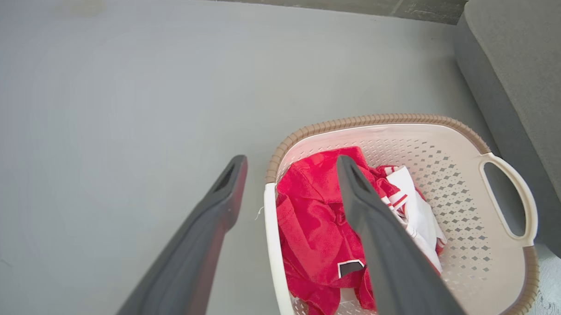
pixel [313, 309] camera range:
0.229 meters
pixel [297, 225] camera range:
0.223 meters
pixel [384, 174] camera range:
0.281 meters
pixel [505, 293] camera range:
0.216 meters
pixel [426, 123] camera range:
0.258 meters
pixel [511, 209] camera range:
0.350 meters
